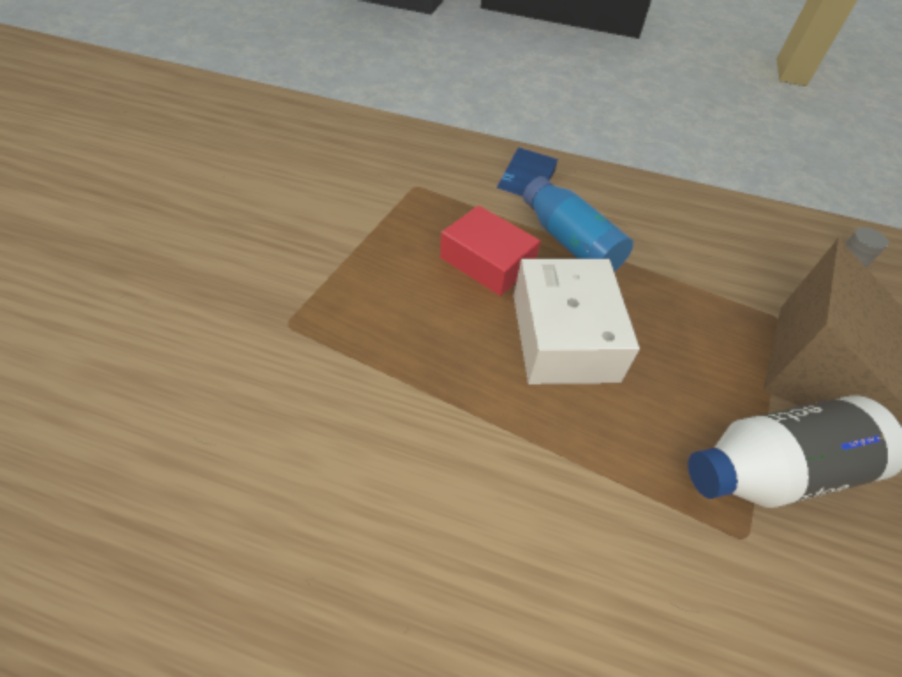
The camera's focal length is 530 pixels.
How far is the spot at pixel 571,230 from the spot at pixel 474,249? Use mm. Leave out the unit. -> 93
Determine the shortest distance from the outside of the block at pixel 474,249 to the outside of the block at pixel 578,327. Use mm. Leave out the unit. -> 8
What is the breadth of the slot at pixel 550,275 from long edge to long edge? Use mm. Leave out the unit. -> 11
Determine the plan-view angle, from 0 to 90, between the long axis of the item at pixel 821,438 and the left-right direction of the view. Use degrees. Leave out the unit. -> 14
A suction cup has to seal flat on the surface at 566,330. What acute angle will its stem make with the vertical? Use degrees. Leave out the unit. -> 0
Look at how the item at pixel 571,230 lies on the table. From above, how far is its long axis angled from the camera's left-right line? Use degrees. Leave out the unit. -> 56
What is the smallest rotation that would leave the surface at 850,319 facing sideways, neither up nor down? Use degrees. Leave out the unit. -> 61
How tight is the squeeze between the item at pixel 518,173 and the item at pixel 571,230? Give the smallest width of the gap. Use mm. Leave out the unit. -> 11
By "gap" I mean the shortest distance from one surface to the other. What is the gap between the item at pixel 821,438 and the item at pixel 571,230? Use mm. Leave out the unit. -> 169
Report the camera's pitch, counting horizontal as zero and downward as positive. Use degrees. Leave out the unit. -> 52
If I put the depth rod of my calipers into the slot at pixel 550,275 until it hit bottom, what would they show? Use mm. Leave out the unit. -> 6
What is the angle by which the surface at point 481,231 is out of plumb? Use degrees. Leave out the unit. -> 90
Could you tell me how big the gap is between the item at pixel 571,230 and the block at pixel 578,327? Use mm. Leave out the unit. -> 13
